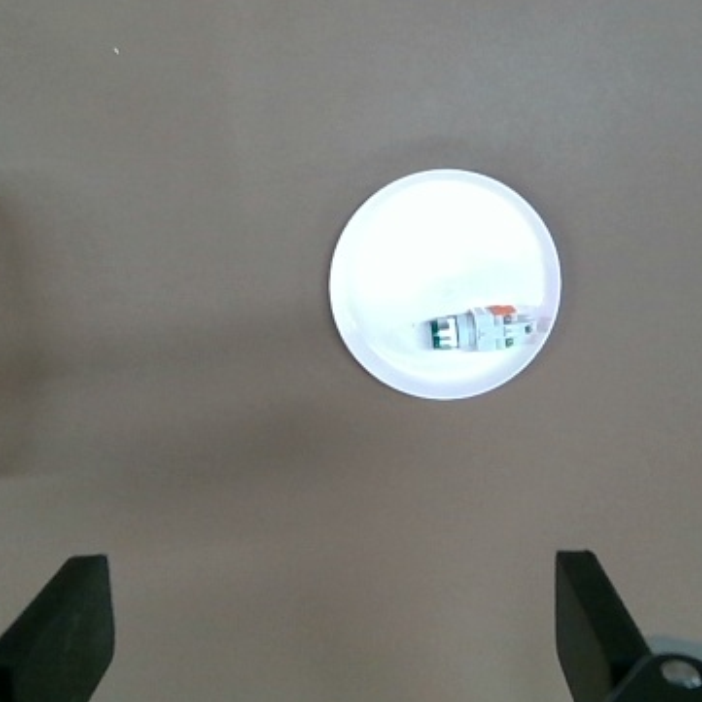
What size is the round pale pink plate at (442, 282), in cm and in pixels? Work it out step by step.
Actual size ≈ 18.7 cm
Edge pixels: (329, 284), (561, 284)
Apparent size = 561 - 329 = 232 px
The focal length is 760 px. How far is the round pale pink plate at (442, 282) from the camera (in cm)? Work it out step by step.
Depth = focal length * actual size / apparent size = 760 * 18.7 / 232 = 61.3 cm
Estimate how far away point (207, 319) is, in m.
0.621
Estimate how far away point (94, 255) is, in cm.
61.4
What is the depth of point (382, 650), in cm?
65.6
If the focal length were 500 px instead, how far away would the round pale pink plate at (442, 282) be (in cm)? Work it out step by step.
Depth = focal length * actual size / apparent size = 500 * 18.7 / 232 = 40.3 cm
